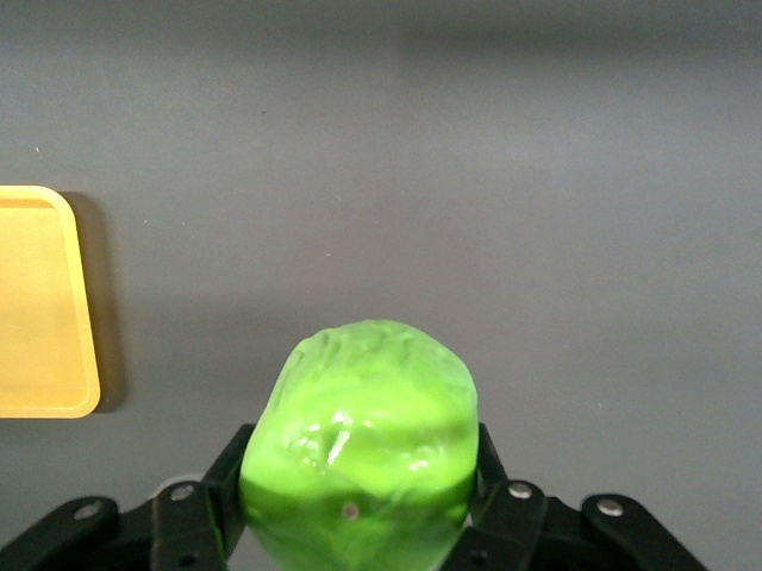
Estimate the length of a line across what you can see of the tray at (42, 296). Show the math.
True span ≈ 26.7 cm
Edges: (51, 189), (51, 418)
Span in pixels = 418 - 189 = 229 px
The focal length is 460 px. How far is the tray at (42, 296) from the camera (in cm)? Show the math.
Distance from the camera = focal length × true span / span in pixels = 460 × 26.7 / 229 = 53.6 cm
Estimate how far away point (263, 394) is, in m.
0.552
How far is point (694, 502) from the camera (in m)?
0.576
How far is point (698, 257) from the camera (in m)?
0.509
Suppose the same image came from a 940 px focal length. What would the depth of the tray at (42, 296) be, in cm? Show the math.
Distance from the camera = focal length × true span / span in pixels = 940 × 26.7 / 229 = 109.6 cm
